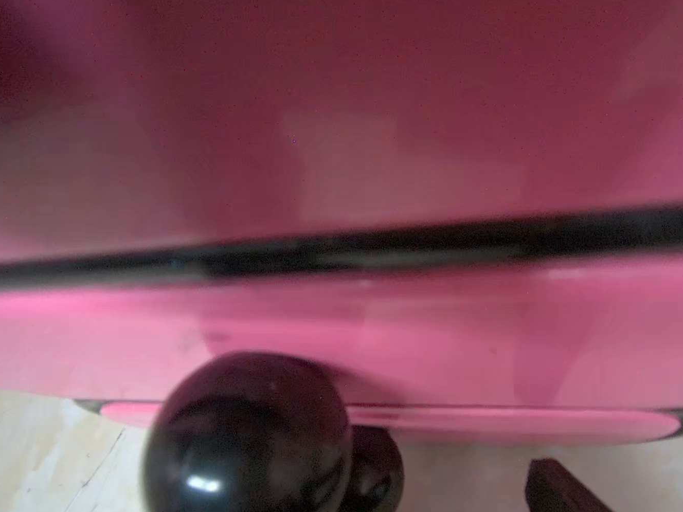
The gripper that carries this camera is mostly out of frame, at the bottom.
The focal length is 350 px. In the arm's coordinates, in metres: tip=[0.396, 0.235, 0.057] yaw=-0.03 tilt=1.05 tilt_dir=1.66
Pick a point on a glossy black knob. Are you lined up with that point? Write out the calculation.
Glossy black knob: at (246, 470)
Going straight down, the gripper lands at: (409, 502)
Gap right in the picture ≈ -0.009 m
Gap up in the picture ≈ -0.002 m
Picture right, in the arm's axes = (cos(yaw), sin(yaw)) = (cos(-0.03), sin(-0.03)) = (1.000, -0.030)
Picture up, in the arm's axes = (-sin(yaw), cos(yaw)) = (0.030, 1.000)
Move = gap right × picture right + gap up × picture up = -0.009 × (1.000, -0.030) + (-0.002) × (0.030, 1.000) = (-0.009, -0.002) m
Goal = tip + move = (0.396, 0.235) + (-0.009, -0.002) = (0.387, 0.233) m
Distance to move = √((-0.009)² + (-0.002)²) = 0.009 m
Lined up (within 0.02 m)? 0.009 < 0.02, so yes
